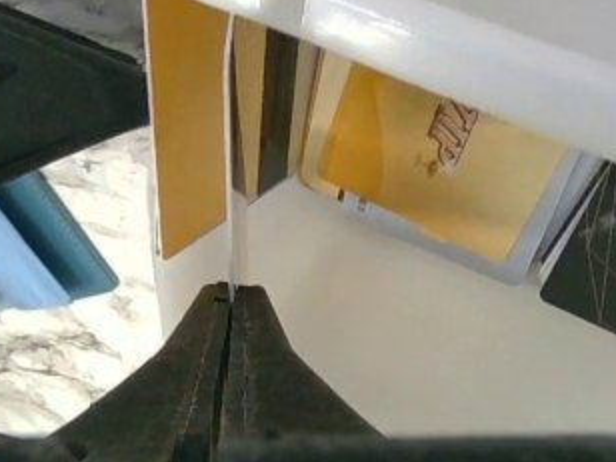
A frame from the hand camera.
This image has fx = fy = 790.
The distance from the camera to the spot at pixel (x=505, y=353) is 21.9 centimetres.
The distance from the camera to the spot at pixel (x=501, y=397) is 21.6 centimetres.
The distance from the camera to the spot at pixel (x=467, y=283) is 22.7 centimetres.
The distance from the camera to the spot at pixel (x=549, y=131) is 10.4 centimetres.
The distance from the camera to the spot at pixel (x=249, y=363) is 10.2 centimetres.
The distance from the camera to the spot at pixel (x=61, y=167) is 29.1 centimetres.
